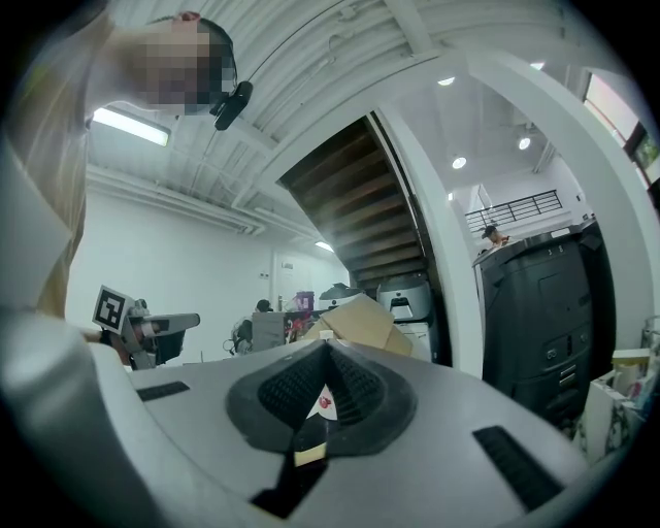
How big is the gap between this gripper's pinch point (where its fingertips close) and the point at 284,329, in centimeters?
106.6

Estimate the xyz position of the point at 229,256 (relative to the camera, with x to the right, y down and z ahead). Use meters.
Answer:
(-1.836, -0.111, 2.582)

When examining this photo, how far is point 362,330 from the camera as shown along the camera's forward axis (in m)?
0.630

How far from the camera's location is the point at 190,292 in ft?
6.450

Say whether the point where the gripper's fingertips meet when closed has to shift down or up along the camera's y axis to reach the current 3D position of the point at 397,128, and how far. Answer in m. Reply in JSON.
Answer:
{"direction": "up", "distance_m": 0.985}

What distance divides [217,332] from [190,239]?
1.623m

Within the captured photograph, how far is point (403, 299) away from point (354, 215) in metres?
1.298

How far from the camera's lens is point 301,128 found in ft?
3.963

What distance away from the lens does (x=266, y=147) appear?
1373mm

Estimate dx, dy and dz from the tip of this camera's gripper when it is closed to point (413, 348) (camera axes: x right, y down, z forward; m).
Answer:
(0.564, 0.519, 0.782)

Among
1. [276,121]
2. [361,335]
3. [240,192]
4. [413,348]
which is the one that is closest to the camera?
[361,335]

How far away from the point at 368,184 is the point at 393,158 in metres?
0.455

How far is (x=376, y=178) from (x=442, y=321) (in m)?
1.912

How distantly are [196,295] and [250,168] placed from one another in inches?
82.97

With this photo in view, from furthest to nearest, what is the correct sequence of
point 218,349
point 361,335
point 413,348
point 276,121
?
point 218,349 > point 276,121 > point 413,348 > point 361,335

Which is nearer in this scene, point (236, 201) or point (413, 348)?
point (413, 348)

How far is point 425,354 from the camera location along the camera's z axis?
33.89 inches

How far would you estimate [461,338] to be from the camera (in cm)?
48.2

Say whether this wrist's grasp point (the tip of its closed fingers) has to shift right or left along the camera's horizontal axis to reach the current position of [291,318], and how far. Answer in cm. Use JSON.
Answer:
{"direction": "left", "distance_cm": 26.9}

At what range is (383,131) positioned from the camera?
61.34 inches

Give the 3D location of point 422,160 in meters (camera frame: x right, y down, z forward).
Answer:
(0.523, -0.574, 0.708)

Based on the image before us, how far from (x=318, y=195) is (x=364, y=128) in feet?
3.242

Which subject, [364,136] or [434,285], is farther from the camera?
[434,285]

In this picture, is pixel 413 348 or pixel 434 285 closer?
pixel 413 348

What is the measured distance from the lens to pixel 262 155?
1651mm

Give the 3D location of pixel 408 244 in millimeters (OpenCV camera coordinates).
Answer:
(1153, -252, 2107)

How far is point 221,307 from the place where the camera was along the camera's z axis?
7.461 ft
